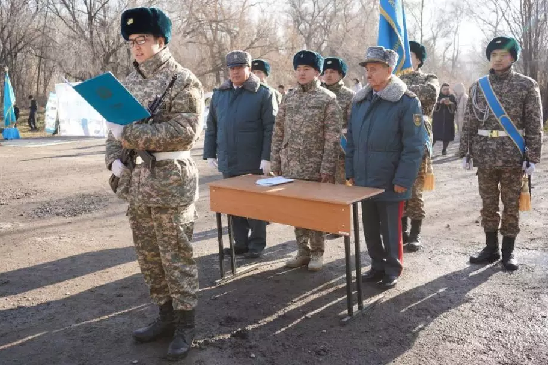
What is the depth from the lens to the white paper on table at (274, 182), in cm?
419.3
